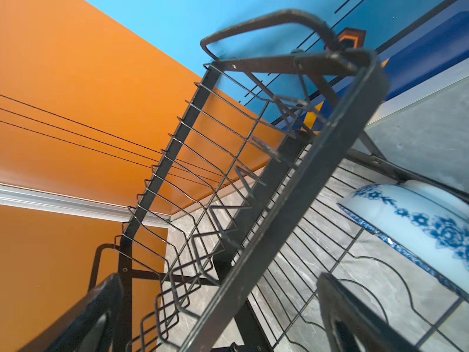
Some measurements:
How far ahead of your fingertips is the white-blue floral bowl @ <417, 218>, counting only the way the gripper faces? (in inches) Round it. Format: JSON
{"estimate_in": 2}
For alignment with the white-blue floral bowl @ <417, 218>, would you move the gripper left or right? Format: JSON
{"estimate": "right"}
